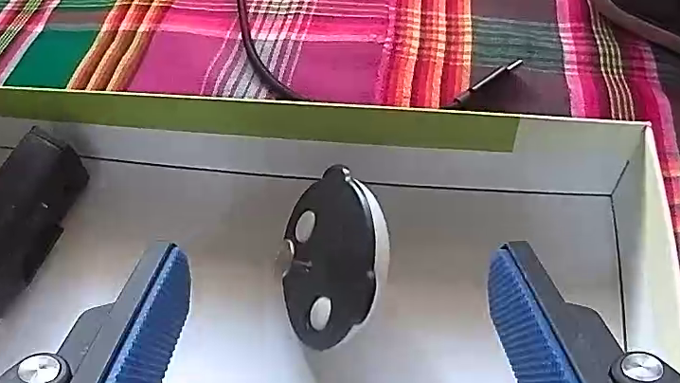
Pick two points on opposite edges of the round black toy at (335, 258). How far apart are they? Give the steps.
Physical size ≈ 4.5 cm
Edge pixels: (333, 346), (339, 166)
Apparent size = sqrt((339 - 333)^2 + (346 - 166)^2) = 180 px
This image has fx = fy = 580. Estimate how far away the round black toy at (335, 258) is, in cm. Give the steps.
Depth = focal length * physical size / apparent size = 580 * 4.5 / 180 = 14.5 cm
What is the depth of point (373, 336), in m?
0.147
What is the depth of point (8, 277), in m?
0.152
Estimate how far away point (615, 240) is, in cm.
15.5
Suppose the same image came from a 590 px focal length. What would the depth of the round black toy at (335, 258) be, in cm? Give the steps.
Depth = focal length * physical size / apparent size = 590 * 4.5 / 180 = 14.8 cm
